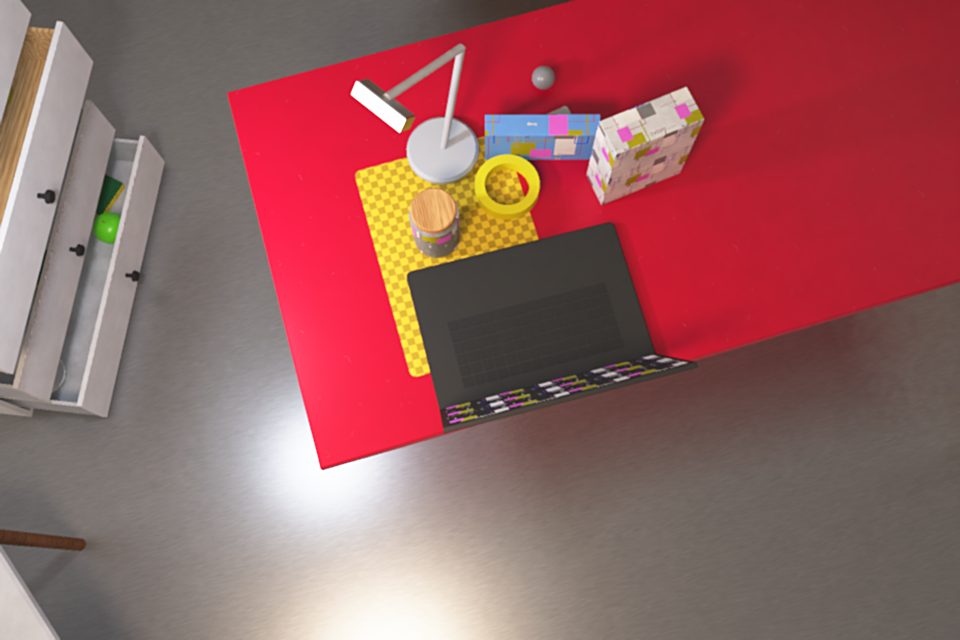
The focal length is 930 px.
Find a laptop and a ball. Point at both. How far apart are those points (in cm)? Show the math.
Laptop: pixel (533, 327), depth ≈ 149.5 cm
Ball: pixel (543, 77), depth ≈ 159.1 cm
Offset across the image ≈ 42.7 cm
Depth offset = 159.1 - 149.5 = 9.6 cm
Total distance = √(offset across the image² + depth offset²) = √(42.7² + 9.6²) = 43.8 cm
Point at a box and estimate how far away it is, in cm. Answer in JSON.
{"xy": [541, 136], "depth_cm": 150.6}
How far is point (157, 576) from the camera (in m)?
2.124
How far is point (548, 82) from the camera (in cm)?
159.6
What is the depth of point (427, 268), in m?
1.525
